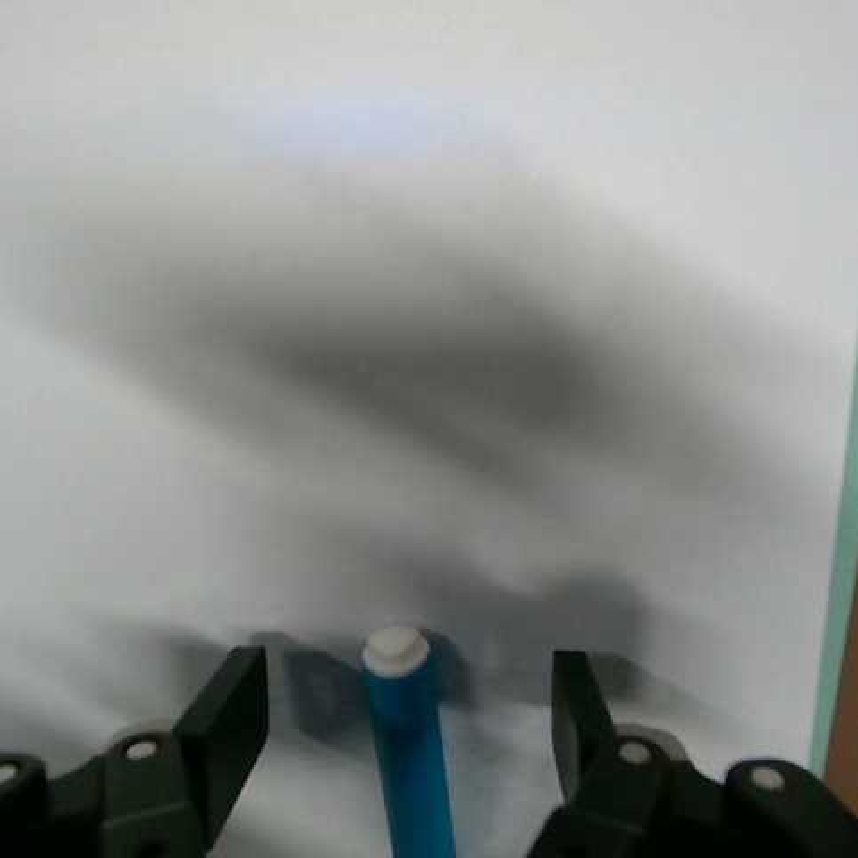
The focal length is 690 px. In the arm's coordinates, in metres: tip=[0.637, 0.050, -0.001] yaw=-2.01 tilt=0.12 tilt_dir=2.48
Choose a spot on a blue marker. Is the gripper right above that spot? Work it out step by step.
Blue marker: pixel (412, 753)
Spot straight below the gripper: (414, 683)
Error right in the image ≈ 0.001 m
Error up in the image ≈ -0.009 m
Image right, in the arm's axes = (cos(yaw), sin(yaw)) = (cos(-2.01), sin(-2.01)) = (-0.425, -0.905)
Image up, in the arm's axes = (-sin(yaw), cos(yaw)) = (0.905, -0.425)
Move = error right * image right + error up * image up = 0.001 * (-0.425, -0.905) + (-0.009) * (0.905, -0.425) = (-0.009, 0.003) m
Target = tip + move = (0.637, 0.050) + (-0.009, 0.003) = (0.628, 0.053) m
Distance to move = sqrt((-0.009)^2 + 0.003^2) = 0.009 m
Lined up (within 0.02 m)? 0.009 < 0.02, so yes
